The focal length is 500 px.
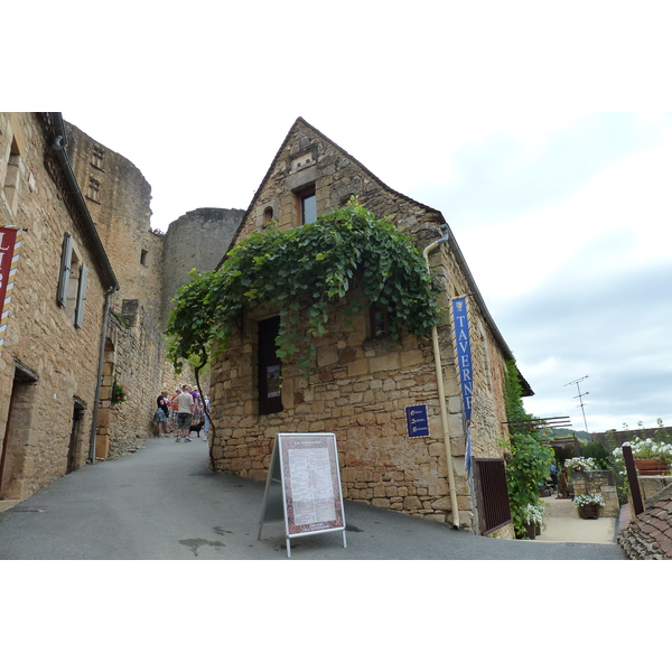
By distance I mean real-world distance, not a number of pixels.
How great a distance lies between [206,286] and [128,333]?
17.0 feet

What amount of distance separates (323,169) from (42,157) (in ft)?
14.7

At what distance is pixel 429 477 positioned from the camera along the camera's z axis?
21.7 feet

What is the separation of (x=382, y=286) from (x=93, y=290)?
19.8 ft

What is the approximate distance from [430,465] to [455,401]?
918mm

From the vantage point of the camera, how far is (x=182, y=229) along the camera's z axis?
29781 millimetres

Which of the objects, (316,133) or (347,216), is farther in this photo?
(316,133)

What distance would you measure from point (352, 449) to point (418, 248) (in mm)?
3180

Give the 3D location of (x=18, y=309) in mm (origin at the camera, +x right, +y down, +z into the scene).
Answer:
(-3633, -301, 5668)

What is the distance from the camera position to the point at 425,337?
7.05 m

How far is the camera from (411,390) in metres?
7.03

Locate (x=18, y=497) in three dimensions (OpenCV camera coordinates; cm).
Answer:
(-390, 199, 608)

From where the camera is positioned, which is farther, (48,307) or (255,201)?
(255,201)

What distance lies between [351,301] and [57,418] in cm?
481

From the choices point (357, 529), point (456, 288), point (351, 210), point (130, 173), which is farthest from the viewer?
point (130, 173)

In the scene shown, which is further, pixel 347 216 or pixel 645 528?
pixel 347 216

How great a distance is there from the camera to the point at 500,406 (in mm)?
11289

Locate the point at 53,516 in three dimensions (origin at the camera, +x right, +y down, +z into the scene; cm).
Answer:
(-313, 201, 549)

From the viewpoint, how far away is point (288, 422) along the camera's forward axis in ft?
26.7

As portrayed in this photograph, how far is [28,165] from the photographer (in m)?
5.74

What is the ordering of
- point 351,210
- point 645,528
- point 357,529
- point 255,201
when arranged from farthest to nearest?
point 255,201 > point 351,210 > point 357,529 > point 645,528

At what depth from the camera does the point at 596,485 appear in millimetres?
13055

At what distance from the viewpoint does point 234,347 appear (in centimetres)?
920
